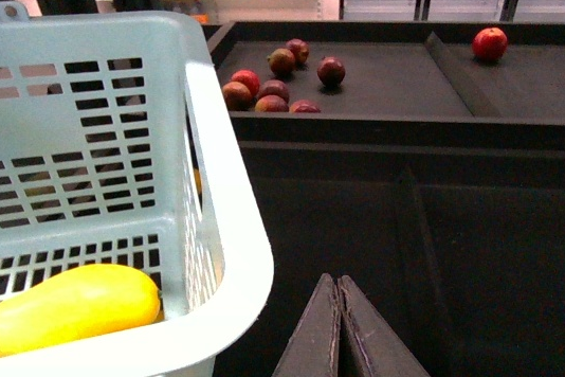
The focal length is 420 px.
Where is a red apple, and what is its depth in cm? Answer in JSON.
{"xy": [490, 41], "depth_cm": 125.5}
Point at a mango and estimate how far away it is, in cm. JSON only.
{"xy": [67, 310], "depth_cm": 28.0}
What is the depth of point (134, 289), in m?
0.298
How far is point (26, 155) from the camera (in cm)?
33.6
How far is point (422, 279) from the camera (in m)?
0.571
